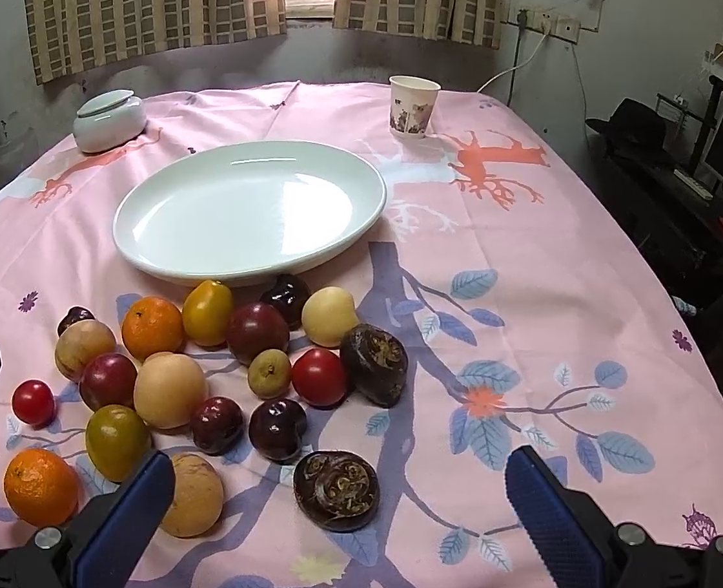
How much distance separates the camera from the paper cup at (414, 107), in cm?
Approx. 50.9cm
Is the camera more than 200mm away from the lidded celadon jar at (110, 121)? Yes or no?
Yes
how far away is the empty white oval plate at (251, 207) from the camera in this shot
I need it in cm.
Approx. 37.7cm
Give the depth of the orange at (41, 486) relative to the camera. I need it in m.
Approx. 0.137m
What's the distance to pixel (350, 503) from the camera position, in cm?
Approx. 16.8cm
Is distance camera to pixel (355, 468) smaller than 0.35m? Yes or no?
Yes
